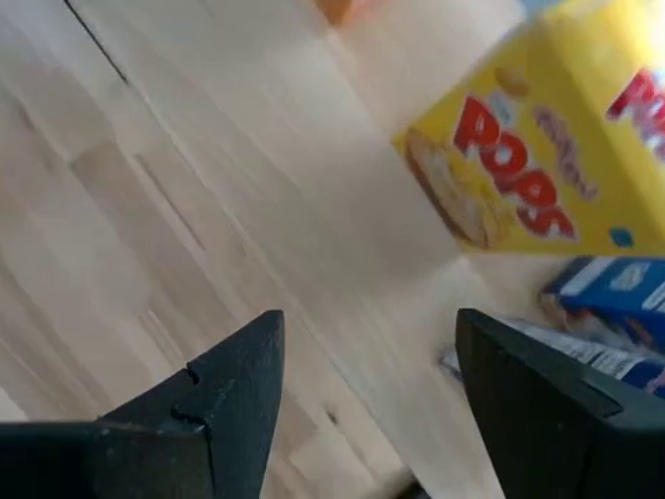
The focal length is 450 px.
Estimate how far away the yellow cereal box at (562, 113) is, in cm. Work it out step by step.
Physical span ≈ 7.4 cm
Edges: (511, 36), (657, 255)
Span in pixels = √((657 - 511)² + (255 - 36)²) = 263 px
Distance from the camera = focal length × physical span / span in pixels = 450 × 7.4 / 263 = 12.7 cm
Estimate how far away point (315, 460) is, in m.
0.371
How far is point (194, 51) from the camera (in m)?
0.213
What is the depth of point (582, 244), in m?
0.150
